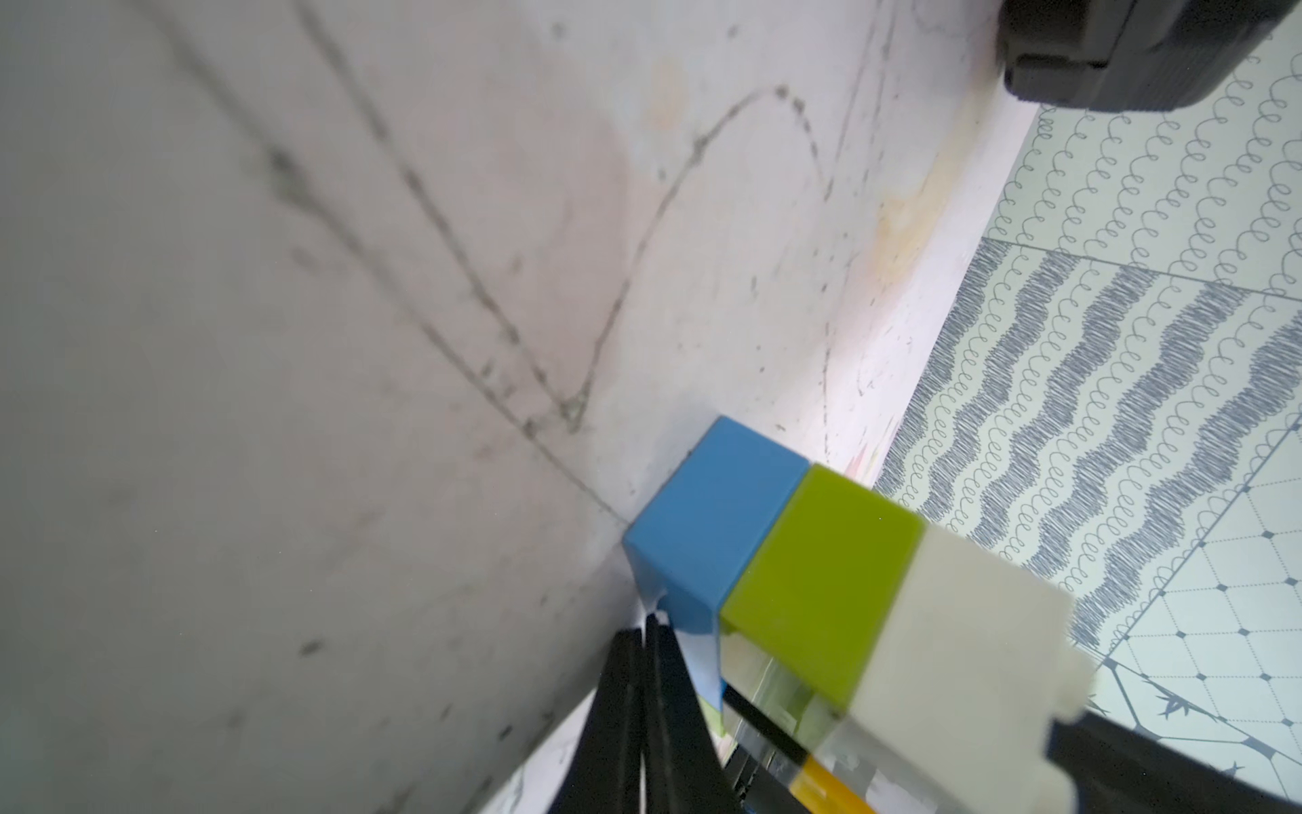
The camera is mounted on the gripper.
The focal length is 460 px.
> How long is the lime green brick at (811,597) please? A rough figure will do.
Around 0.03 m, longest side.
